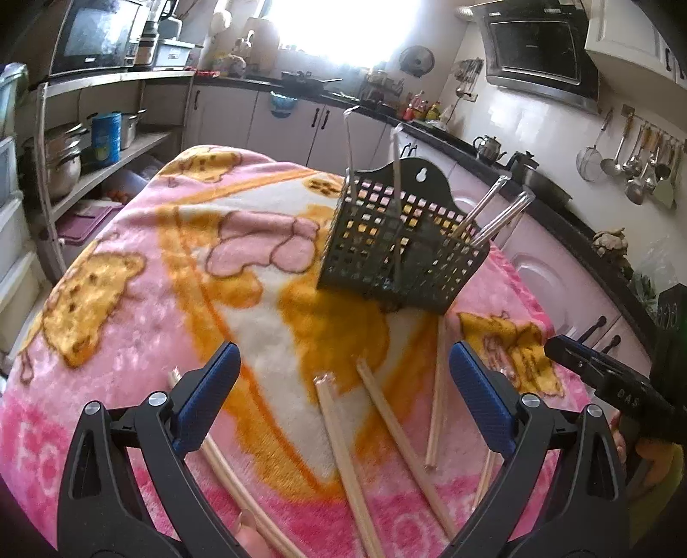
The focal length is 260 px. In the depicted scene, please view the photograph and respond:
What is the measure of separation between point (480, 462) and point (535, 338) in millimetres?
274

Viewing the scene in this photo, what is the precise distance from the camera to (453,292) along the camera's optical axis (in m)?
0.309

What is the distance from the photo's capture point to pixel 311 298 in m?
0.280

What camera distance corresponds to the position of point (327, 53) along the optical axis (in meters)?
1.543

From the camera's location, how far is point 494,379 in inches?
3.17

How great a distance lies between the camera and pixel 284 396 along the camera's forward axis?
189mm

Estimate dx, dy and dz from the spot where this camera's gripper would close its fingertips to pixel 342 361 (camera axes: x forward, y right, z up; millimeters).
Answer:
(103, 0, -45)

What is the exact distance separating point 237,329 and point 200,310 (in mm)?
41

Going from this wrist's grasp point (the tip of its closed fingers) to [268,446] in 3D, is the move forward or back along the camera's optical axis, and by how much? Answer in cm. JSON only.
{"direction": "forward", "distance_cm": 2.4}

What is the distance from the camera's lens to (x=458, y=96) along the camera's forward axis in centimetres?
158.2

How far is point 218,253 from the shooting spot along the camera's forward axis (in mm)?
287

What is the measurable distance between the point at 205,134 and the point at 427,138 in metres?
1.287

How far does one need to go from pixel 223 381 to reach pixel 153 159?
1.437 m

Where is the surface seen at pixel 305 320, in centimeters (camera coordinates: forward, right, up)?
(25.6, -3.7, -4.6)

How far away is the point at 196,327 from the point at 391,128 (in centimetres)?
159.3

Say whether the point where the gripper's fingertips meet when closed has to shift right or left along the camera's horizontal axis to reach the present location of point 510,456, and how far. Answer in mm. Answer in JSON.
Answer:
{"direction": "right", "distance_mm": 46}

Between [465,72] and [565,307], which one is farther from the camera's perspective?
[465,72]

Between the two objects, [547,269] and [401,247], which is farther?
[547,269]

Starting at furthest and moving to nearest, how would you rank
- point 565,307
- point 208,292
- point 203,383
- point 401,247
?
point 565,307, point 401,247, point 208,292, point 203,383

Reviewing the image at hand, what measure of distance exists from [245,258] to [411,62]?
2238 millimetres

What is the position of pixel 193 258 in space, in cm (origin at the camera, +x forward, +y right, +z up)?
(26.8, -17.1, 1.7)

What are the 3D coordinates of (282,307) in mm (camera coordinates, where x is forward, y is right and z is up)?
(259, -60, -34)

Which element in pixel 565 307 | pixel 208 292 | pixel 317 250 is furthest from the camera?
pixel 565 307

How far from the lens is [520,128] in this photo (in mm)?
1082

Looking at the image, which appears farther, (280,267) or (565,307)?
(565,307)

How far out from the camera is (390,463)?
0.167 m

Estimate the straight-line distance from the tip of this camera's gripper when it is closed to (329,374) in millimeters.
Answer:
102
